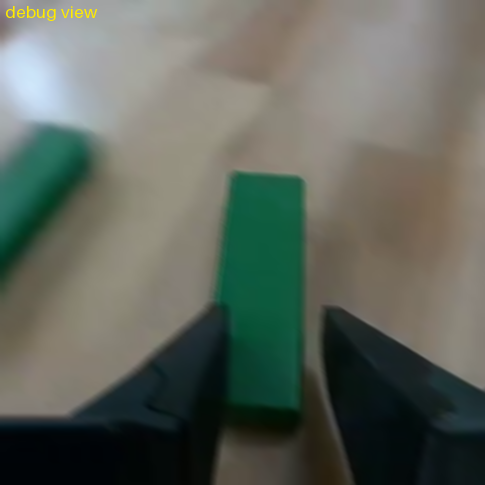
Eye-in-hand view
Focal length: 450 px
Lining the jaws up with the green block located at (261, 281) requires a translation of 0.5 cm to the left and 1.3 cm up.
